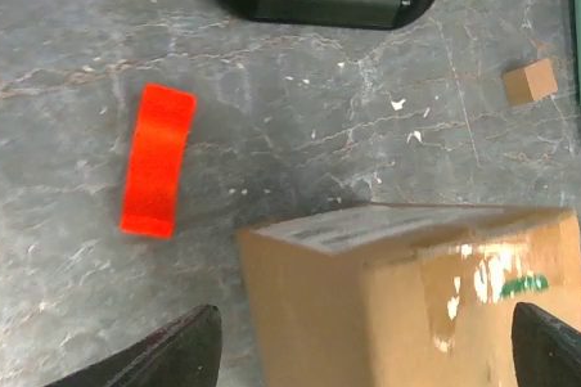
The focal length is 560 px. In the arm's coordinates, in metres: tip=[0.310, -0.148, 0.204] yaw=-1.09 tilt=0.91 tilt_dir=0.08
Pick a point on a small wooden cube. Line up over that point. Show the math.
Small wooden cube: at (531, 84)
Where the gripper would land: (214, 258)
Offset right in the picture ≈ 0.214 m
Offset up in the picture ≈ 0.114 m
Picture right, in the arm's axes = (cos(yaw), sin(yaw)) = (cos(-1.09), sin(-1.09)) = (0.462, -0.887)
Picture up, in the arm's axes = (-sin(yaw), cos(yaw)) = (0.887, 0.462)
Move = offset right * picture right + offset up * picture up = 0.214 * (0.462, -0.887) + 0.114 * (0.887, 0.462) = (0.200, -0.137) m
Goal = tip + move = (0.310, -0.148) + (0.200, -0.137) = (0.510, -0.285) m
Distance to move = sqrt(0.200^2 + (-0.137)^2) = 0.242 m
Lined up already (within 0.02 m)? 0.242 >= 0.02, so no
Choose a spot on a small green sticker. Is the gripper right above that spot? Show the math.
Small green sticker: at (531, 283)
Where the gripper would land: (214, 258)
Offset right in the picture ≈ 0.074 m
Offset up in the picture ≈ 0.001 m
Picture right, in the arm's axes = (cos(yaw), sin(yaw)) = (cos(-1.09), sin(-1.09)) = (0.462, -0.887)
Picture up, in the arm's axes = (-sin(yaw), cos(yaw)) = (0.887, 0.462)
Move = offset right * picture right + offset up * picture up = 0.074 * (0.462, -0.887) + 0.001 * (0.887, 0.462) = (0.035, -0.065) m
Goal = tip + move = (0.310, -0.148) + (0.035, -0.065) = (0.345, -0.213) m
Distance to move = sqrt(0.035^2 + (-0.065)^2) = 0.074 m
Lined up (within 0.02 m)? 0.074 >= 0.02, so no
